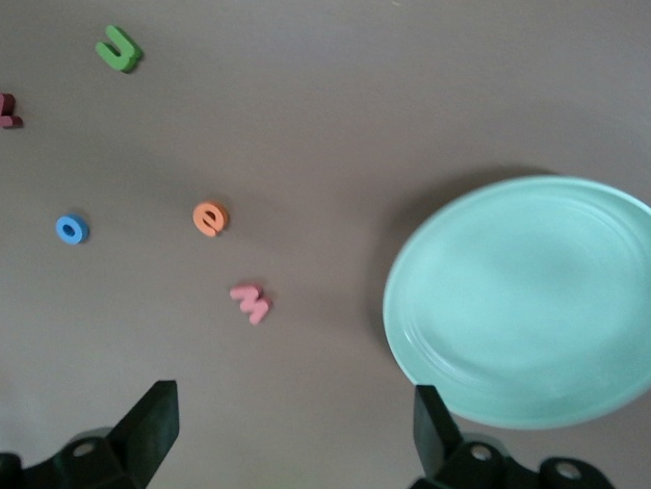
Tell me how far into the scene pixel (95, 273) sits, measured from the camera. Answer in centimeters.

36.5 cm

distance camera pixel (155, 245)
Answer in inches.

13.5 in

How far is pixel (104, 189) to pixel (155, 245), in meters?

0.060 m

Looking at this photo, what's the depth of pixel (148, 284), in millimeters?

359 mm

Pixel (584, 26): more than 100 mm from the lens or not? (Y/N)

Y

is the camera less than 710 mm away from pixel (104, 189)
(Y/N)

Y

